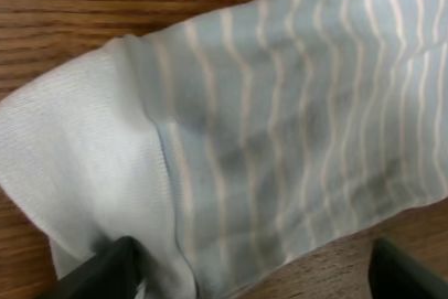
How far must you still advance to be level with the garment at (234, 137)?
About 0.021 metres

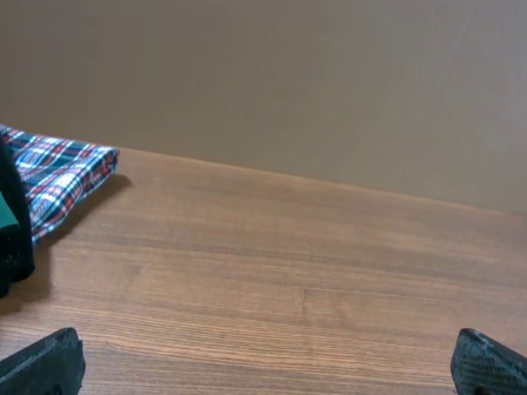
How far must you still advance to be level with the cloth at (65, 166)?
About 0.340 metres

